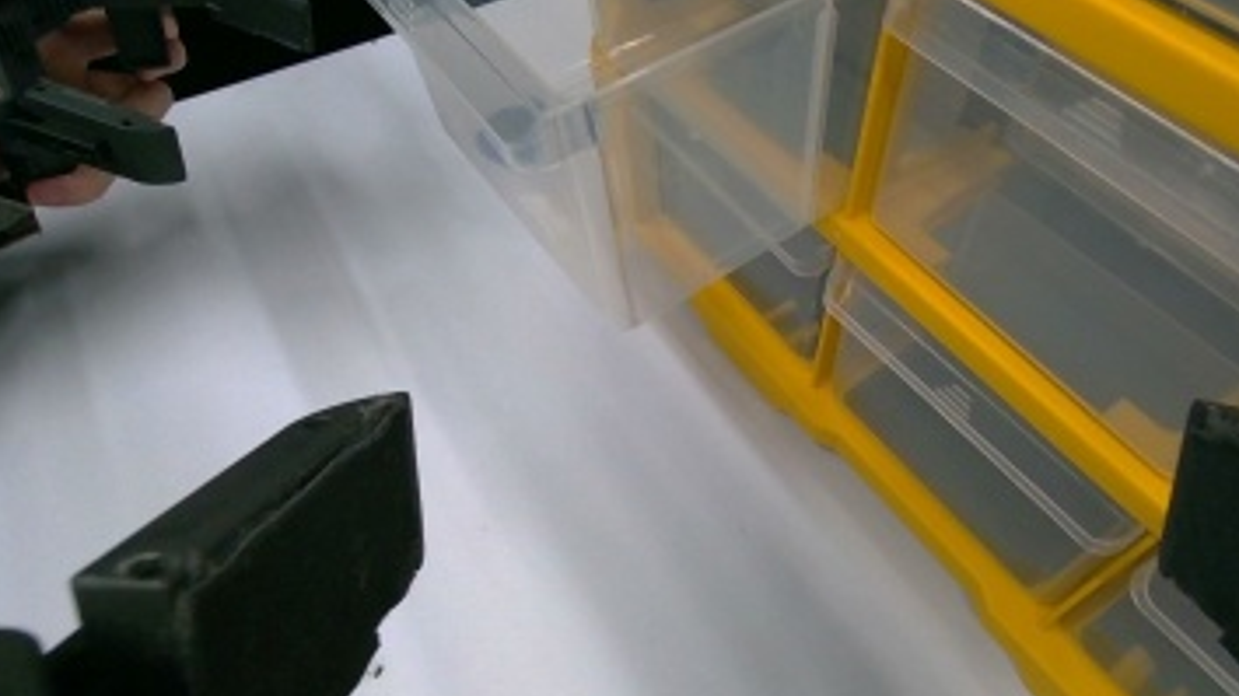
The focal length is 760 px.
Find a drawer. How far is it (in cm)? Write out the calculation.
Position in the image: (1037, 536)
Edges: (844, 340), (1093, 565)
Size in the image = √((1093 - 844)² + (565 - 340)²) = 336 px
Real size ≈ 11.1 cm
Depth = focal length · real size / size in the image = 760 · 11.1 / 336 = 25.1 cm
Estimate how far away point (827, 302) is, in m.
0.255
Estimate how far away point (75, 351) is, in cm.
35.3
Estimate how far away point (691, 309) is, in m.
0.371
